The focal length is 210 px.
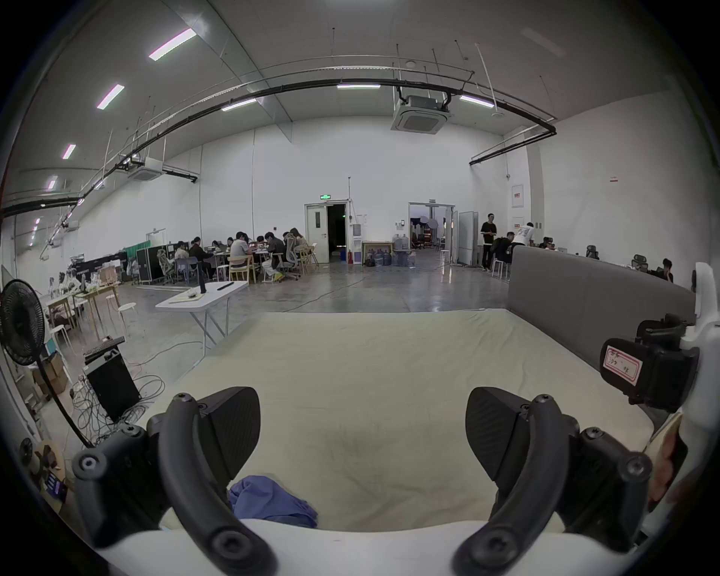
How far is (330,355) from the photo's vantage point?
3.255 ft

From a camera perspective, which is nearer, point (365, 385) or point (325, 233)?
point (365, 385)

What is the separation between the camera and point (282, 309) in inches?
122.53

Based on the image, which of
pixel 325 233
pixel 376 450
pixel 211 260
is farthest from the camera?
pixel 325 233

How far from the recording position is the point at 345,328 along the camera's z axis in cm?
128.7

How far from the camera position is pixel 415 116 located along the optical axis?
3079 mm

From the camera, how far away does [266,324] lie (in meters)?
1.325

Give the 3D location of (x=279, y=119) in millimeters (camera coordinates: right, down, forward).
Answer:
(-2469, -5144, 4859)

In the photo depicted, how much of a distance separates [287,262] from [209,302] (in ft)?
12.844

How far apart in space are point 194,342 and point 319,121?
7.671 metres

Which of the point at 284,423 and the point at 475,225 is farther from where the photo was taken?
the point at 475,225

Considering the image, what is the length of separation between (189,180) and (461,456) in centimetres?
1053.6

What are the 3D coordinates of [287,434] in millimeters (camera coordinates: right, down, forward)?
(-225, 451, 535)

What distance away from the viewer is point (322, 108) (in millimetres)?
5273

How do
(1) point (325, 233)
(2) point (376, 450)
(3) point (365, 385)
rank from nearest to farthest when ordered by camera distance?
(2) point (376, 450)
(3) point (365, 385)
(1) point (325, 233)

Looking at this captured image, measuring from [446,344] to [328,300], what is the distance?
103.47 inches

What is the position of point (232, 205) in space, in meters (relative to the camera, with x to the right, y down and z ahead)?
(-4.741, -3.103, 6.639)

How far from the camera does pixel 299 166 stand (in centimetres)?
639.6

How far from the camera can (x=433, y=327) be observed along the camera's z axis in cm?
126.7

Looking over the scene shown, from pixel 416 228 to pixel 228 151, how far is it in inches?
313.39

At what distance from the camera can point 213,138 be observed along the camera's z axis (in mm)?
5630

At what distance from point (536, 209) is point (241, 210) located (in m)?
10.656

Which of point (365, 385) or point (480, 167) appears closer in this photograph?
point (365, 385)
